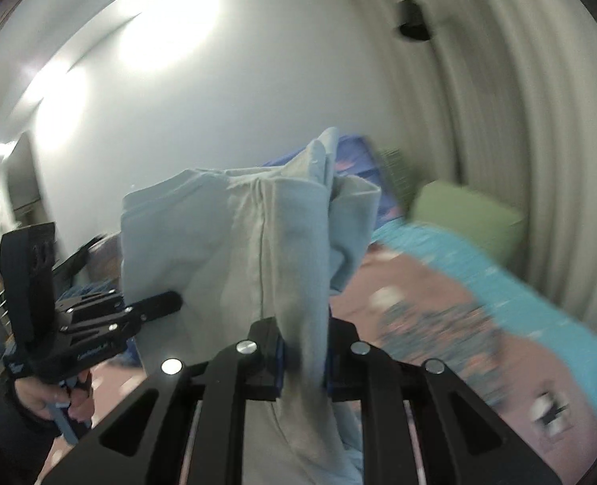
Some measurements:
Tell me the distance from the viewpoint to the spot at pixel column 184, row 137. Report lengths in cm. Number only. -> 118.5
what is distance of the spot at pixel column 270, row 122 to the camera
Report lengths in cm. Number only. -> 119.1
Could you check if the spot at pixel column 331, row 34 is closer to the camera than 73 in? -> yep
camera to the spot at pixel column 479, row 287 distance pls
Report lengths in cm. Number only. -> 45.6
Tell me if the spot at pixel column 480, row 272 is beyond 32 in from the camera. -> nope
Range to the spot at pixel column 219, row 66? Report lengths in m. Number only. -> 1.075
